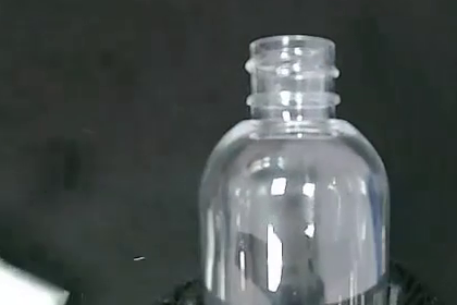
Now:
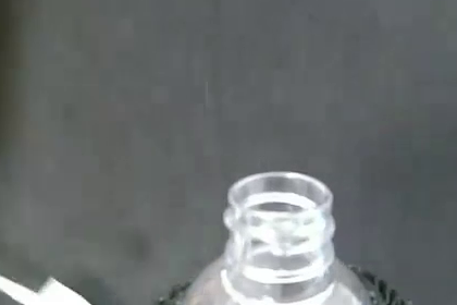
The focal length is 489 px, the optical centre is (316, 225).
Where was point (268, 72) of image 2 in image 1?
out of view
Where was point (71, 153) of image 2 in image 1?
out of view
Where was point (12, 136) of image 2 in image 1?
out of view
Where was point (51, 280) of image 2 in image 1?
out of view
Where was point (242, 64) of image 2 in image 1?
out of view
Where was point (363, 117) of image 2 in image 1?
out of view
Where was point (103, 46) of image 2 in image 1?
out of view
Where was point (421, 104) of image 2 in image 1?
out of view
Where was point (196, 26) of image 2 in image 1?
out of view
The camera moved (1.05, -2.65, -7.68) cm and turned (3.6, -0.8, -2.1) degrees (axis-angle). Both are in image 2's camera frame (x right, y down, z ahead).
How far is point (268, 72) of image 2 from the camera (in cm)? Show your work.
Same point in image 1: out of view, so can't triangulate
Depth by eye ≈ 23.8 cm
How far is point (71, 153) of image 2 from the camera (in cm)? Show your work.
Same point in image 1: out of view, so can't triangulate
Depth by eye ≈ 22.3 cm
